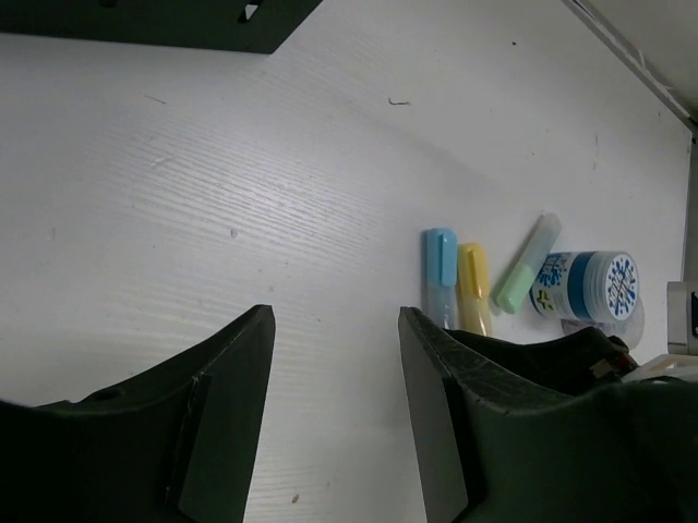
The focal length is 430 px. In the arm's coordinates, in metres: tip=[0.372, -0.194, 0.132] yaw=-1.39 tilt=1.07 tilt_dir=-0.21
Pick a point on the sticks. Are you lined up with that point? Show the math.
Sticks: at (441, 262)
Spot straight below the gripper: (226, 305)
Offset right in the image ≈ 0.159 m
Offset up in the image ≈ 0.029 m
Image right, in the arm's axes = (cos(yaw), sin(yaw)) = (cos(-1.39), sin(-1.39)) = (0.180, -0.984)
Image up, in the arm's axes = (-sin(yaw), cos(yaw)) = (0.984, 0.180)
Move = offset right × image right + offset up × image up = 0.159 × (0.180, -0.984) + 0.029 × (0.984, 0.180) = (0.057, -0.151) m
New position = tip + move = (0.372, -0.194) + (0.057, -0.151) = (0.429, -0.345) m
Length of the move = √(0.057² + (-0.151)²) = 0.161 m
Lined up (within 0.02 m)? 0.161 ≥ 0.02, so no
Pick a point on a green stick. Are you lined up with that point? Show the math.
Green stick: at (527, 266)
Spot straight below the gripper: (226, 305)
Offset right in the image ≈ 0.264 m
Offset up in the image ≈ 0.027 m
Image right, in the arm's axes = (cos(yaw), sin(yaw)) = (cos(-1.39), sin(-1.39)) = (0.180, -0.984)
Image up, in the arm's axes = (-sin(yaw), cos(yaw)) = (0.984, 0.180)
Move = offset right × image right + offset up × image up = 0.264 × (0.180, -0.984) + 0.027 × (0.984, 0.180) = (0.074, -0.255) m
New position = tip + move = (0.372, -0.194) + (0.074, -0.255) = (0.446, -0.449) m
Length of the move = √(0.074² + (-0.255)²) = 0.266 m
Lined up (within 0.02 m)? 0.266 ≥ 0.02, so no
